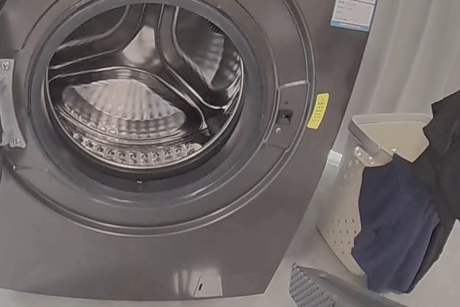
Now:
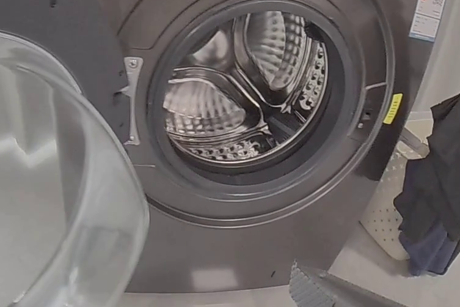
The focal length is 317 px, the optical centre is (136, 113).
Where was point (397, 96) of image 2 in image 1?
[323, 96]
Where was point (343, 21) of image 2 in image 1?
[237, 10]
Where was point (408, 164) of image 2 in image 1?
[367, 170]
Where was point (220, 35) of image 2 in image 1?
[147, 31]
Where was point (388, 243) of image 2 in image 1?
[345, 256]
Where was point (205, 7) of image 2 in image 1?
[71, 3]
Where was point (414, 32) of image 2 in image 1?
[338, 19]
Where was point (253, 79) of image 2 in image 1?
[188, 78]
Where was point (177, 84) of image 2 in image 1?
[111, 85]
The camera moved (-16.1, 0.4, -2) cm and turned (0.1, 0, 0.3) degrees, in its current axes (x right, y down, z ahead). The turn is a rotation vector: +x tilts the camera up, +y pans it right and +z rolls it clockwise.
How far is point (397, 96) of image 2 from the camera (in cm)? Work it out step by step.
Match in image 1: (323, 96)
Lens distortion: too large to triangulate
Estimated depth: about 41.7 cm
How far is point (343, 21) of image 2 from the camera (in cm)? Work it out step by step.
Match in image 1: (237, 10)
Lens distortion: too large to triangulate
Estimated depth: about 37.6 cm
